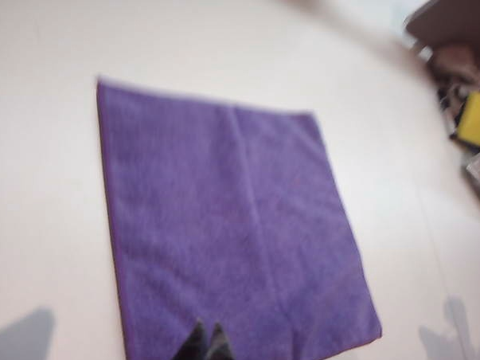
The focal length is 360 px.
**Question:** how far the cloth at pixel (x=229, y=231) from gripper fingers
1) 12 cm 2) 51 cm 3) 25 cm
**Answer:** 3

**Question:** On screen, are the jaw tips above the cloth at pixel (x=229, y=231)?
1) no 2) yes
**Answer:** 1

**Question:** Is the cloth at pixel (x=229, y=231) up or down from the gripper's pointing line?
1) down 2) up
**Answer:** 1

